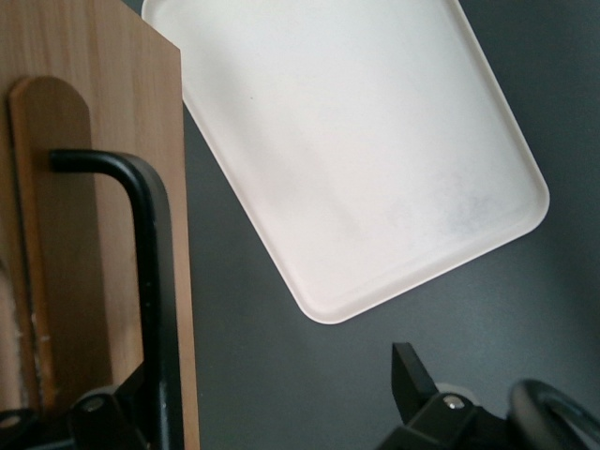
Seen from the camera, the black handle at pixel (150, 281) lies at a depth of 107 millimetres.
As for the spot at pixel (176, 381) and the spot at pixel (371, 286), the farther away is the spot at pixel (371, 286).
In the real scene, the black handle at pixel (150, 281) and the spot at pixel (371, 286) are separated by 299 millimetres, point to point.
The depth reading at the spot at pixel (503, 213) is 355 millimetres.
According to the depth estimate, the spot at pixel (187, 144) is 378 millimetres from the camera.
